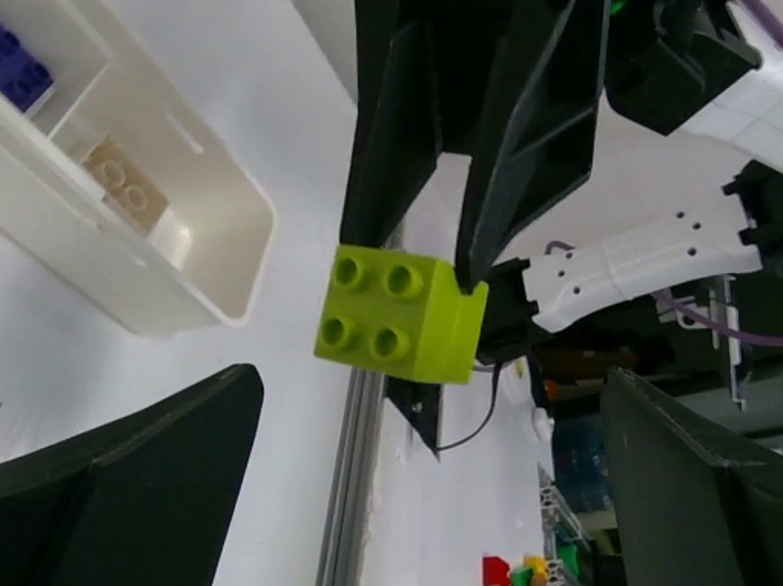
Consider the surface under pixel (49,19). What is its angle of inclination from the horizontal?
87 degrees

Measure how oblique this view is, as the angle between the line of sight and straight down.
66 degrees

